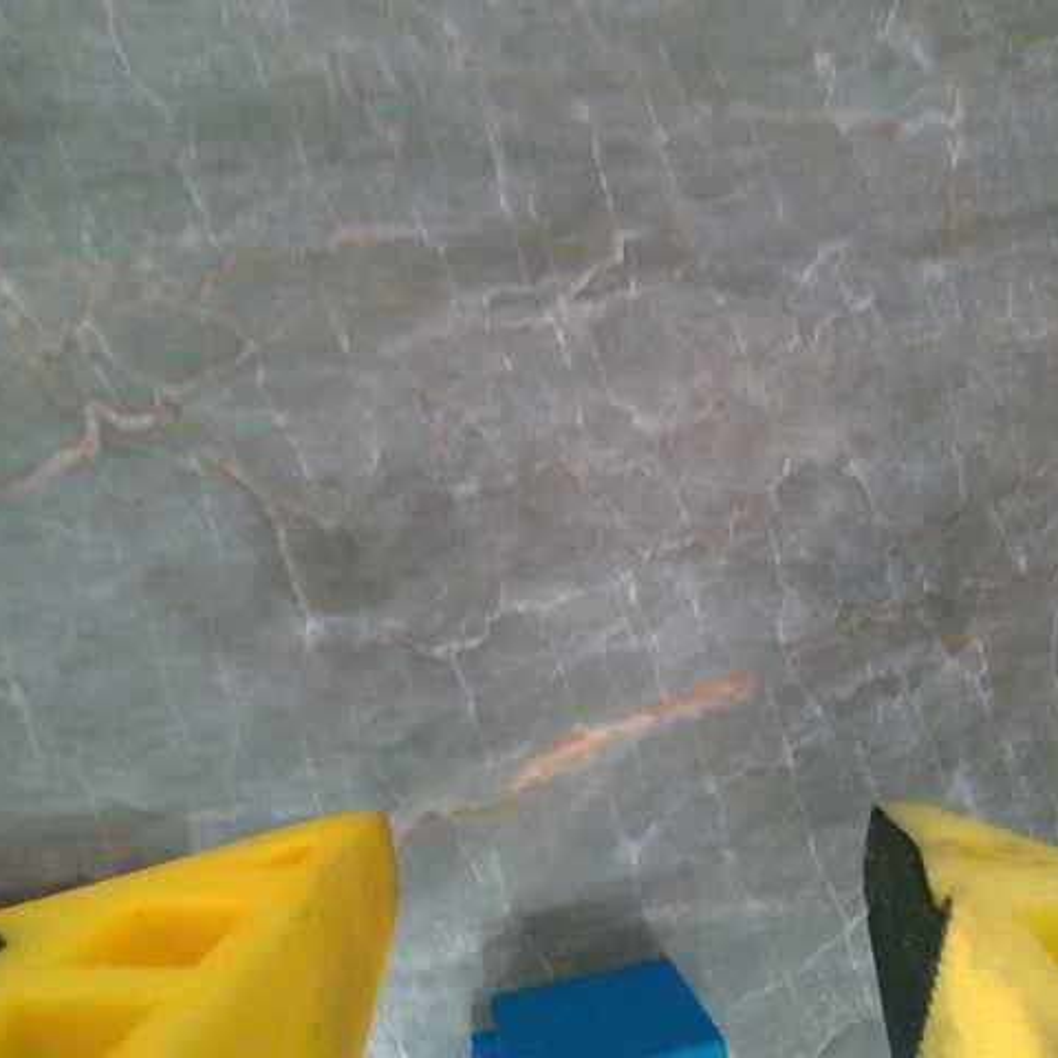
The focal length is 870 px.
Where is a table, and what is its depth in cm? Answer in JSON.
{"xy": [624, 441], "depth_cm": 18.0}
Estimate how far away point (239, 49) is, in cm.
16.2
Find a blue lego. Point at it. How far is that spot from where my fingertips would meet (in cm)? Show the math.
Where the fingertips would meet: at (623, 852), depth ≈ 9.4 cm
Blue lego: at (591, 1021), depth ≈ 16.0 cm
Ahead = object depth − fingertip depth = 16.0 − 9.4 = 6.6 cm
Right of the fingertips ≈ -0.5 cm
Down from the fingertips ≈ 5.7 cm
Total distance = √(ahead² + right² + down²) = √(6.6² + (-0.5)² + 5.7²) = 8.7 cm
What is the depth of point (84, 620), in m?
0.155
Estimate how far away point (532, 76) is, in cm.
17.6
